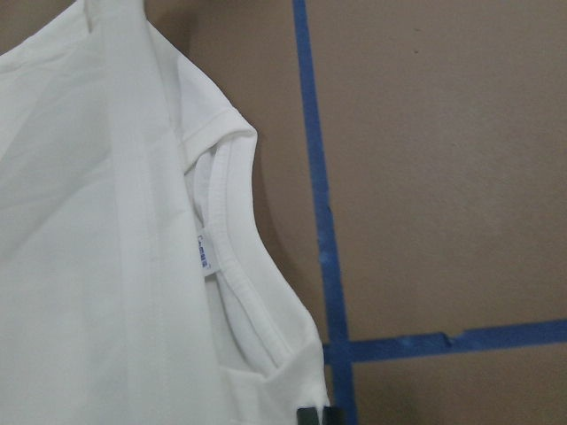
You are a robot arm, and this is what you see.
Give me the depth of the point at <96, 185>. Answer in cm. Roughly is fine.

28 cm

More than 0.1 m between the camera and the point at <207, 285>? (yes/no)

yes

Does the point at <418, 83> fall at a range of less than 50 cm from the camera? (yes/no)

yes

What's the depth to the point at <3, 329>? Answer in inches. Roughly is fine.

10 in

